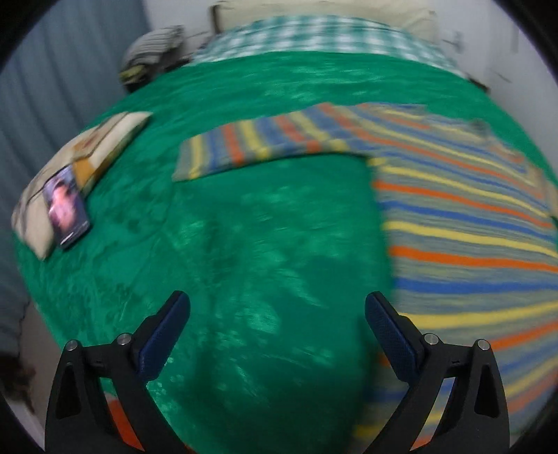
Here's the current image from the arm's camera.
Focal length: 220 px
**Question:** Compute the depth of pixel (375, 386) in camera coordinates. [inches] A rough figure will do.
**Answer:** 4 inches

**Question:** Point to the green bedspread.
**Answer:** (265, 244)

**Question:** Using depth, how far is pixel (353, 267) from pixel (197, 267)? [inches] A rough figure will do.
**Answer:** 5 inches

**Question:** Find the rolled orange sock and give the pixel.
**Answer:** No rolled orange sock in view, so I can't say.

